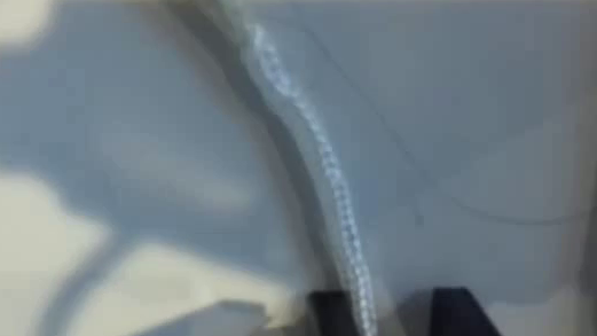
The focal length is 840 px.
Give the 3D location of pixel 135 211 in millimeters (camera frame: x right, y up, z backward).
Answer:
(-32, -9, -166)

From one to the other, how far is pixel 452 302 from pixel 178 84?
67 mm

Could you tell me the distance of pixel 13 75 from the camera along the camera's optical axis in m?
0.164

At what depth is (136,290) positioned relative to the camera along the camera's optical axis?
16.6cm

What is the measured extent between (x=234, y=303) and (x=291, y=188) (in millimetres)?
26

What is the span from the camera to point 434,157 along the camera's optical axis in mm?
166

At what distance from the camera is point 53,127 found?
0.540 feet

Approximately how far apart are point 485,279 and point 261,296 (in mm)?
45

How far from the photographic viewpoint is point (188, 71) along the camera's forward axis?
0.165 meters

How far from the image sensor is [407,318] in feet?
0.556

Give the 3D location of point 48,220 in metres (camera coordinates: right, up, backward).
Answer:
(-0.050, -0.010, -0.165)

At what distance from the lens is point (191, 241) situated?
166 millimetres

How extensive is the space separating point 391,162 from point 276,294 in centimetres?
3.4

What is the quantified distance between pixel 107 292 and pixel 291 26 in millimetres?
64

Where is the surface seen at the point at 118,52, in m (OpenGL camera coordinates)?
(-0.035, 0.022, -0.164)

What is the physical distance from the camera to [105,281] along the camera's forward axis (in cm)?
16.6

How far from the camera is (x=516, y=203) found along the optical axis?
0.167 m
